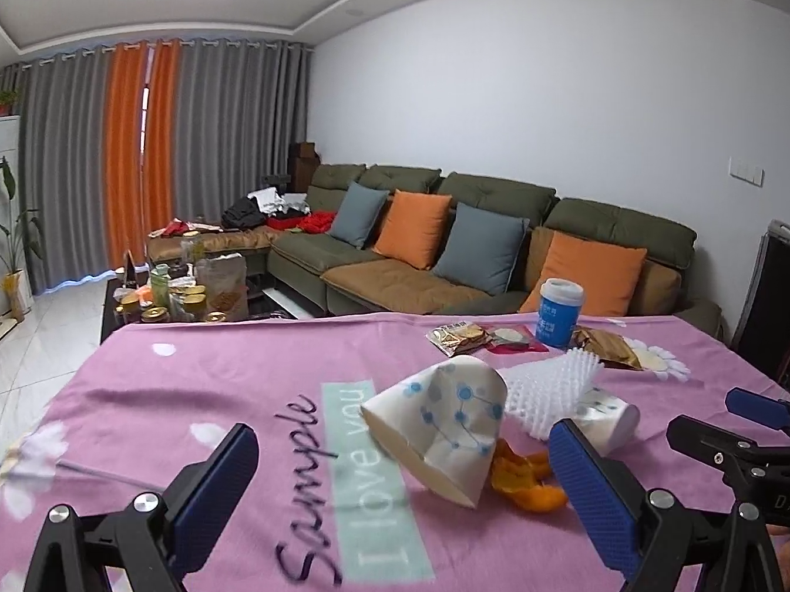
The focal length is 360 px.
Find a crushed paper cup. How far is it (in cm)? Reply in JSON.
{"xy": [436, 420], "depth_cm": 20.3}
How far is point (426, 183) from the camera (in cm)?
206.3
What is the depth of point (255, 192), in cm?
280.1
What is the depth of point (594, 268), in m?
1.205
